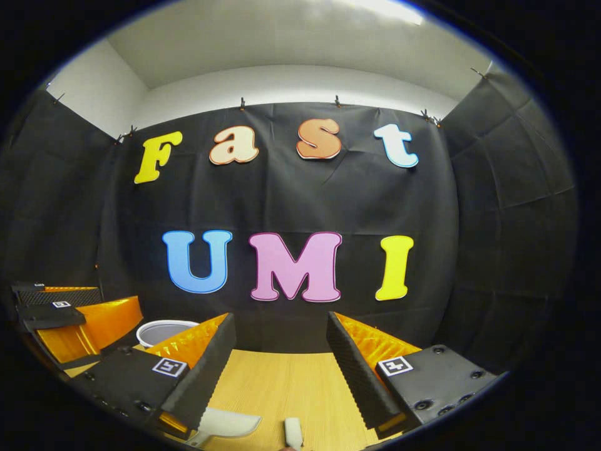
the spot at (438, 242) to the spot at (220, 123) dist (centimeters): 92.9
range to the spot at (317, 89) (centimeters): 64.0
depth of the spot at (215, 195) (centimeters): 59.3
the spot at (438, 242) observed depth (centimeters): 60.8
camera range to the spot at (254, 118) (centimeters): 60.0
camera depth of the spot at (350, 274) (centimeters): 59.6
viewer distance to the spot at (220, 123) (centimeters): 59.6
